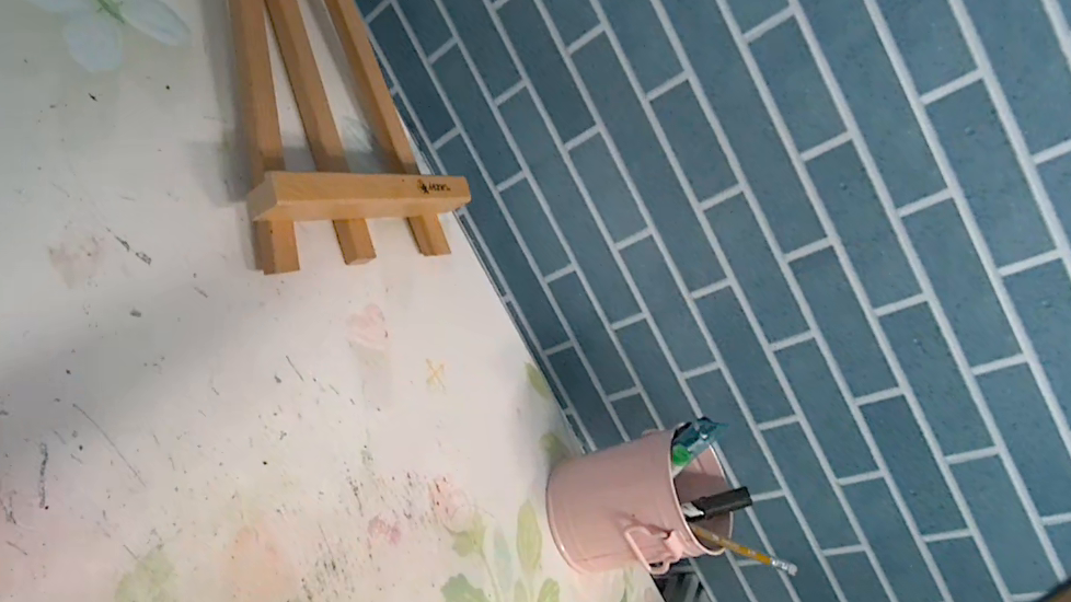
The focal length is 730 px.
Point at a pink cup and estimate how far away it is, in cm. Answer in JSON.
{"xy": [618, 523], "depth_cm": 58.6}
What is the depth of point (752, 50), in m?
0.563
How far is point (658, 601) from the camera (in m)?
0.695
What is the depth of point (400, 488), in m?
0.498
